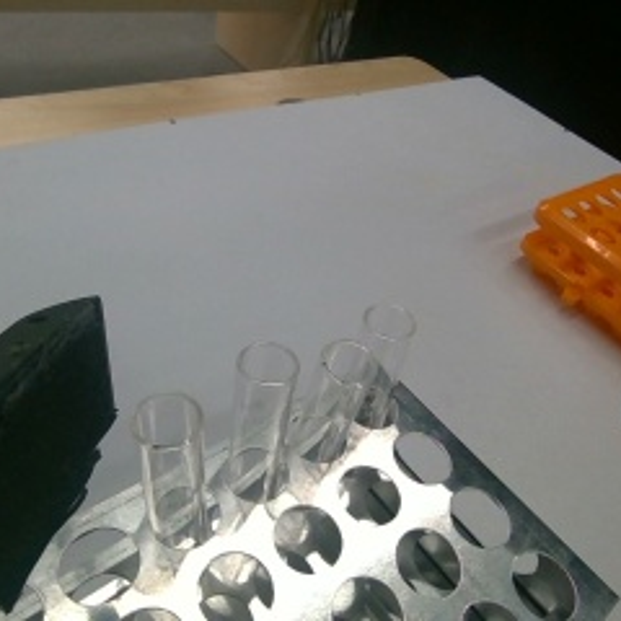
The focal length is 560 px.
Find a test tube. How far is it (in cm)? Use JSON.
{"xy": [270, 397], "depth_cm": 13.8}
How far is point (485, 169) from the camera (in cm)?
48.8
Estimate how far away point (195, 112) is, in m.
0.49
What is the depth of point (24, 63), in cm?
179.7
